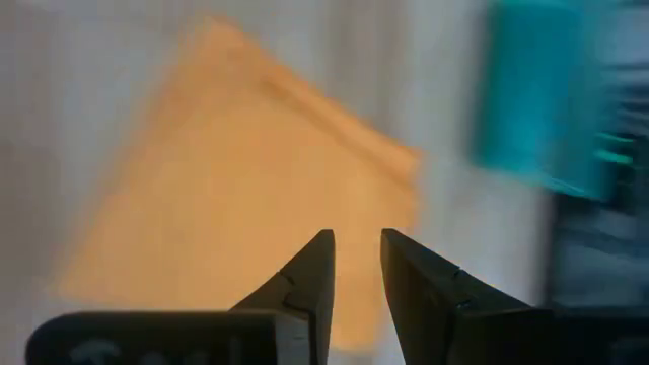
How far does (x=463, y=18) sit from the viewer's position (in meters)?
0.31

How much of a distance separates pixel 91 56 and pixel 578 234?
55.8 centimetres

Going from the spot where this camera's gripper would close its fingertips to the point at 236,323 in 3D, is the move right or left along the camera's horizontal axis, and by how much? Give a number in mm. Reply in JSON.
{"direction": "left", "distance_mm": 20}

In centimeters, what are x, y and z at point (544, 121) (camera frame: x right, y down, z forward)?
(19.8, -5.7, 29.5)

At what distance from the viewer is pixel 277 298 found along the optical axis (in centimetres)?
6.1

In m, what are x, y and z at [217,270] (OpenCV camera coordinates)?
(-0.063, 0.050, 0.189)

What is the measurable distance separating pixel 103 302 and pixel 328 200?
0.455 ft

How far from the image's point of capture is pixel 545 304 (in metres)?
0.46

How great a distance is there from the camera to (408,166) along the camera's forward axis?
0.28 metres

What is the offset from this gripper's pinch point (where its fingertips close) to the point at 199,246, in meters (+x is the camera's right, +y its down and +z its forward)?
(-0.081, 0.017, 0.074)

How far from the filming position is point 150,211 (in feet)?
0.55

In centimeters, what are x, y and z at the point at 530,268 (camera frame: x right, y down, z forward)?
(27.7, 11.3, 43.9)

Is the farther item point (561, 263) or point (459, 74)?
point (561, 263)

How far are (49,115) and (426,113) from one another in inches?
10.17

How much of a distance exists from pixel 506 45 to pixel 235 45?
273mm

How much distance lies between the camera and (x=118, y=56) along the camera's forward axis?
15.5 centimetres

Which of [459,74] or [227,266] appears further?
[459,74]

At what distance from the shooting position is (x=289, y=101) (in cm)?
20.7

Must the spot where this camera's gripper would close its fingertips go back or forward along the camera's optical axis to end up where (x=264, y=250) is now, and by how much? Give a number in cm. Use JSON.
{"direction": "forward", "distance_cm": 9.7}

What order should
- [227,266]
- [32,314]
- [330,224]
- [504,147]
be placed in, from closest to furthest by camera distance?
[32,314]
[227,266]
[330,224]
[504,147]

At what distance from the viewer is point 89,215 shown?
0.504 feet

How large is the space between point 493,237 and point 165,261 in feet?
1.12

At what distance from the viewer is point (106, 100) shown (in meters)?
0.15

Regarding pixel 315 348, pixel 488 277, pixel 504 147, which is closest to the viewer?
pixel 315 348

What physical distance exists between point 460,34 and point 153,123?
28.1cm

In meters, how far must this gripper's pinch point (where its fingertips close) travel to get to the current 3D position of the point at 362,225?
0.14

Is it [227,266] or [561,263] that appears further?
[561,263]
